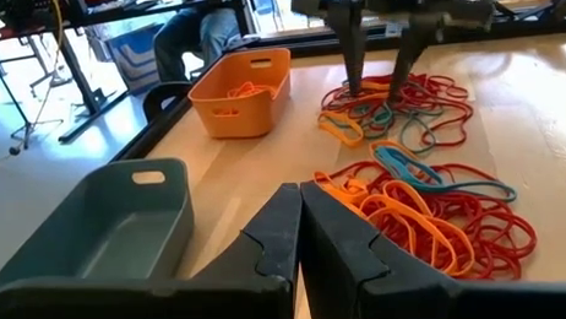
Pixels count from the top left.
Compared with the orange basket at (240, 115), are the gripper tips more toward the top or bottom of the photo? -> Bottom.
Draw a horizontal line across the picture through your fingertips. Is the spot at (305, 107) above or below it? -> Above.
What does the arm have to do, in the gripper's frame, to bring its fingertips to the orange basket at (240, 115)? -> 1.5in to the left, 3.4in down, 13.5in forward.
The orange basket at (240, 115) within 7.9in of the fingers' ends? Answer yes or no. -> No.
